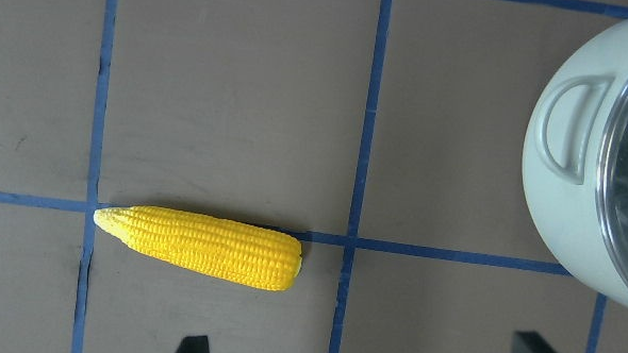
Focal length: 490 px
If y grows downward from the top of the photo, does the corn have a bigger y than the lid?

yes

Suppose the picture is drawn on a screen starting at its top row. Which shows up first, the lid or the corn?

the lid

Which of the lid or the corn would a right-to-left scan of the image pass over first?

the lid

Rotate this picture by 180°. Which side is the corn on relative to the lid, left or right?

right

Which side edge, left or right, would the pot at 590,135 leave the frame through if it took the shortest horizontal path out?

right

